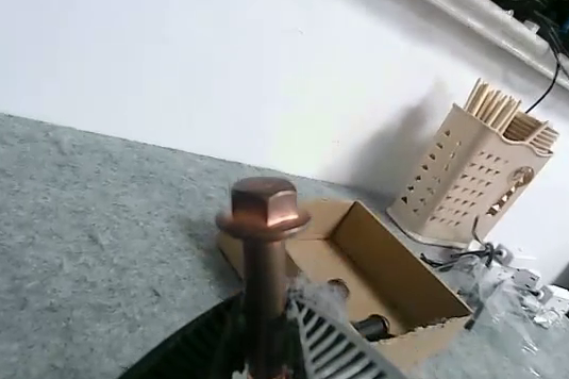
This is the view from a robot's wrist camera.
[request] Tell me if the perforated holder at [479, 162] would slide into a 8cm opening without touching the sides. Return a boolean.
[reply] False
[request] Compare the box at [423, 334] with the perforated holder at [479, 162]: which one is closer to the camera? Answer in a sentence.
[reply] The box is in front.
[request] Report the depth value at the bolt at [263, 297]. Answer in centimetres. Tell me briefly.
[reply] Around 10.8cm.
